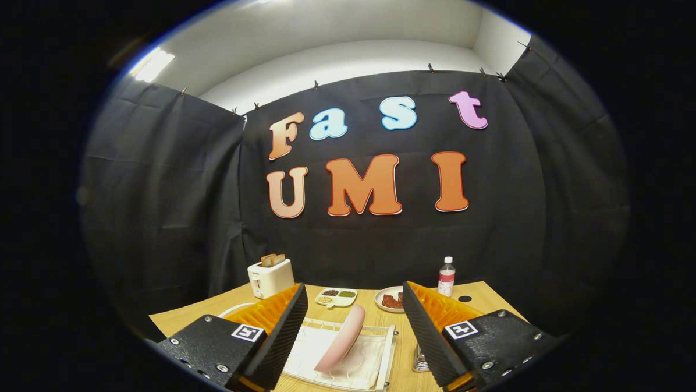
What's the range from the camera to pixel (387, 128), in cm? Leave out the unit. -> 86
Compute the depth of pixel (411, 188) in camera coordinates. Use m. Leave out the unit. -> 0.79
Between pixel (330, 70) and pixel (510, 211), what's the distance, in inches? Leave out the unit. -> 56
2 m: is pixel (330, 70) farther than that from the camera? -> No.
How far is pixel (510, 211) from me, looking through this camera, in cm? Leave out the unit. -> 63
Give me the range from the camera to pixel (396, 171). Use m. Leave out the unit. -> 0.82
